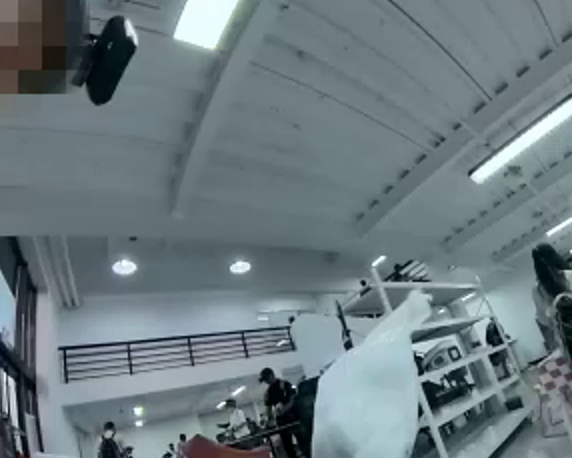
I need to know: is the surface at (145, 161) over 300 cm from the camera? No.
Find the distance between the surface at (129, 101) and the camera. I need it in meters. Depth: 1.937 m.
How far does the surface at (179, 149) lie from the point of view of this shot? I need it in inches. That's 91.8 in.
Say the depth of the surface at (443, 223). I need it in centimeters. 400.3 cm or so.
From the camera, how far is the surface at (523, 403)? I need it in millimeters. Close to 2586 mm.
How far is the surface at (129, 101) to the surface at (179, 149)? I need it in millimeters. I'd say 507 mm.
